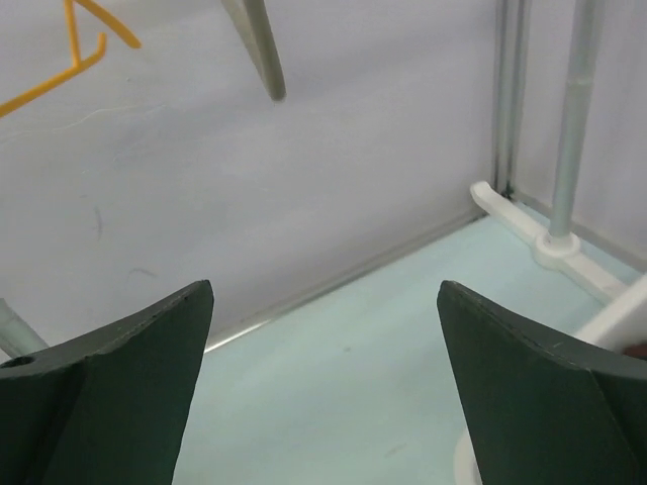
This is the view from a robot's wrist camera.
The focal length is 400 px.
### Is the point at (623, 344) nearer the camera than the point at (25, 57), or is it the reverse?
the point at (623, 344)

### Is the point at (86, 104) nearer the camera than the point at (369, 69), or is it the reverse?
the point at (86, 104)

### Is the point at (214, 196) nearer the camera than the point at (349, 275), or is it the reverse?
the point at (214, 196)

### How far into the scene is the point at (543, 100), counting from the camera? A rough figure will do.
It's roughly 582 mm from the lens.

